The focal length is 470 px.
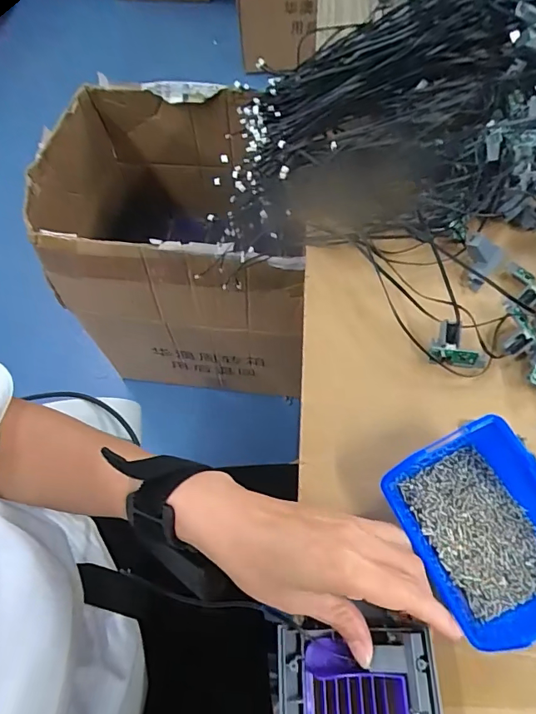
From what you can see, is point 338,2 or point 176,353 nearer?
point 338,2

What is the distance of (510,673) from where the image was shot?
273mm

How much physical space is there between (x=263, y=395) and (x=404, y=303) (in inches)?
31.16

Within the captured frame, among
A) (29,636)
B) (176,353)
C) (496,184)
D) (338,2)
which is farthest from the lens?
(176,353)

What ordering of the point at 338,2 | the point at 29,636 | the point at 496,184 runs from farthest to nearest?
the point at 338,2 → the point at 496,184 → the point at 29,636

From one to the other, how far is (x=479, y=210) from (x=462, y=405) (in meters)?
0.16

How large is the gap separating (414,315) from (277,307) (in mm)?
407

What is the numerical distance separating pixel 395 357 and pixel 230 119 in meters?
0.67

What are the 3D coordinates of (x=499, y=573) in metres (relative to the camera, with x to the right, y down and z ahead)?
(0.139, 0.130, 0.278)

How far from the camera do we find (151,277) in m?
0.71

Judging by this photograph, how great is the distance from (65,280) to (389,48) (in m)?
0.58

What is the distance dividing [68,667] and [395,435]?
0.968ft

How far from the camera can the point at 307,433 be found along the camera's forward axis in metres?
0.34

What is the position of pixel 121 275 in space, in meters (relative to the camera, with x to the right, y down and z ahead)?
(-0.227, -0.126, 0.720)

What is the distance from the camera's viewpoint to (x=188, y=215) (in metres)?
1.02

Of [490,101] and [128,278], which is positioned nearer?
[490,101]

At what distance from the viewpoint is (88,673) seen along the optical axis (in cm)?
35.1

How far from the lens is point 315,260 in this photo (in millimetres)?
387

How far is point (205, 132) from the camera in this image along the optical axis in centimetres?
87.5

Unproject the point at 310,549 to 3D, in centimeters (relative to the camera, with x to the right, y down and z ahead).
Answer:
(2.3, 10.2, 24.7)

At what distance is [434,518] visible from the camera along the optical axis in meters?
0.29

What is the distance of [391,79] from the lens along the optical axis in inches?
16.02

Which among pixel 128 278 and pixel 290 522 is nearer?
pixel 290 522
